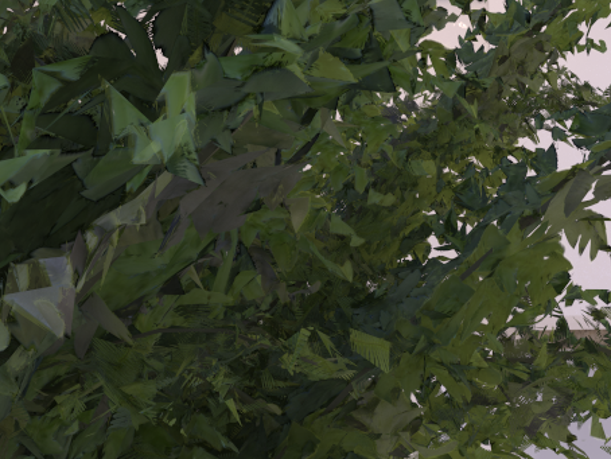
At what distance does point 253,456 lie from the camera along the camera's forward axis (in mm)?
203

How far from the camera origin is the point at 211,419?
0.20 m

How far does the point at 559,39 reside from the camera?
261 millimetres

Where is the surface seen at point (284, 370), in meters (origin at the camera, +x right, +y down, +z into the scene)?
(0.00, 0.03, 0.22)

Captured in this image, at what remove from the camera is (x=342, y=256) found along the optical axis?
0.23m

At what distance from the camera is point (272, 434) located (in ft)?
0.67

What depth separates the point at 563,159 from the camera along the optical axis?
6.13 m

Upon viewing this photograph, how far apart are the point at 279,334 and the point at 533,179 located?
58 mm

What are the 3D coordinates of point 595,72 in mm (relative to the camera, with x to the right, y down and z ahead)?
(1506, -818, 6132)

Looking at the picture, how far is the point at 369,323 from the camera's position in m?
0.21

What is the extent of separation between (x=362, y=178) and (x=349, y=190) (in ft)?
0.24

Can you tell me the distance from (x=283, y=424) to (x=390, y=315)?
0.03m

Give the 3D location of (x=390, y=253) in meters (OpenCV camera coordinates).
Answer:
(0.02, 0.00, 0.23)

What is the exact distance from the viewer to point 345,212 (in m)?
0.28

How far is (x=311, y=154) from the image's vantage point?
0.21 m
